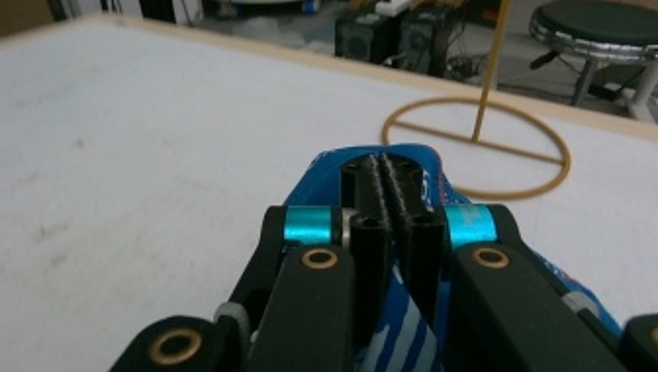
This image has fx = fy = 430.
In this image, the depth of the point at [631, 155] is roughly 36.1 cm.
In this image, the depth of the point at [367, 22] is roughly 157.5 cm.
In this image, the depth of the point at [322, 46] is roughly 201.9 cm.
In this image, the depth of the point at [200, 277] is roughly 25.7 cm.
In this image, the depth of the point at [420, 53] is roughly 172.6 cm.
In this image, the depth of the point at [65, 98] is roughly 44.6 cm.
